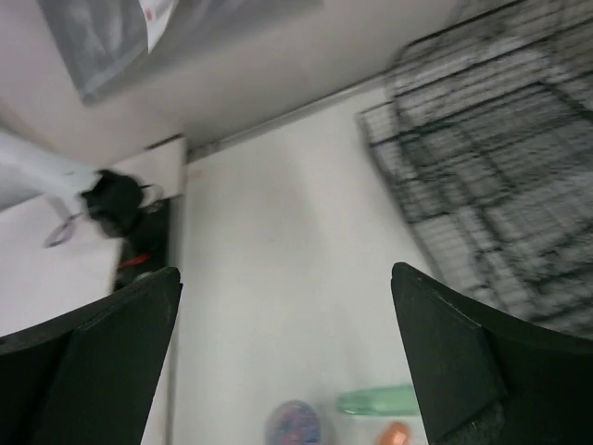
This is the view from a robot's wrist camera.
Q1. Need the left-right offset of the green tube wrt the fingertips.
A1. That's 9.5 cm right.

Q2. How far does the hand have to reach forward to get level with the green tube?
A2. Approximately 1.7 cm.

